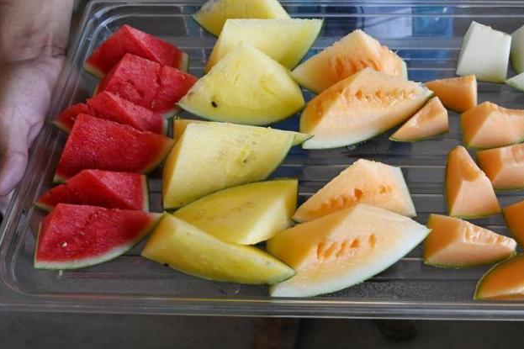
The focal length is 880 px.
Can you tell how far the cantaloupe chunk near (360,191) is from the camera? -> 26.7 in
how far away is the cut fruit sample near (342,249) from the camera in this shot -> 25.2 in
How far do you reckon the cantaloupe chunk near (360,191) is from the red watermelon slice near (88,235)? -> 8.1 in
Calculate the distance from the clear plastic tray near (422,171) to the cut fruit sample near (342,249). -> 4.6 in
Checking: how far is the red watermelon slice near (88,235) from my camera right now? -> 25.7 in
